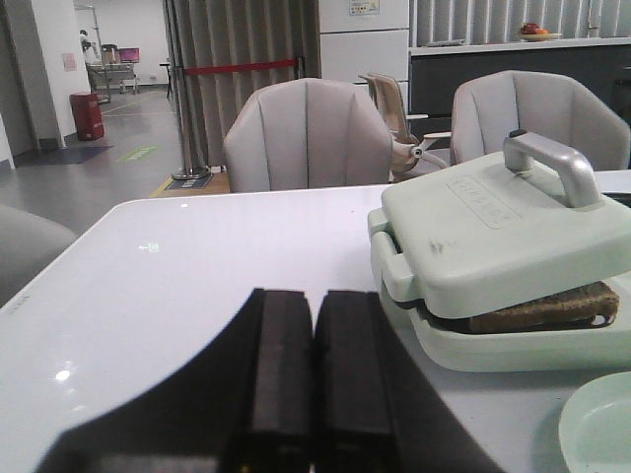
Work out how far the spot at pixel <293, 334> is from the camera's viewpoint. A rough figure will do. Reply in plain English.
The distance from the camera to the spot at pixel <293, 334> is 10 centimeters.
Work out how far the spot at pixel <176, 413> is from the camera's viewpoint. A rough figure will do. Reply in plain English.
The distance from the camera to the spot at pixel <176, 413> is 7 centimeters.
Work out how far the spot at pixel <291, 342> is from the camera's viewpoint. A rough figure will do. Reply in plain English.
The distance from the camera to the spot at pixel <291, 342> is 9 centimeters.
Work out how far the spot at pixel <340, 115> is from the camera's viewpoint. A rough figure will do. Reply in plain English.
The distance from the camera to the spot at pixel <340, 115> is 145 centimeters.
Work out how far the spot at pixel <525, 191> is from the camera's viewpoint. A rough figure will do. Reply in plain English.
The distance from the camera to the spot at pixel <525, 191> is 43 centimeters.
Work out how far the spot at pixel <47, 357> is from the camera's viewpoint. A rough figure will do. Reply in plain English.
The distance from the camera to the spot at pixel <47, 357> is 46 centimeters.
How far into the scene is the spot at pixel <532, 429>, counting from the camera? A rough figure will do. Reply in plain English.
The picture puts the spot at pixel <532, 429> at a depth of 35 centimeters.
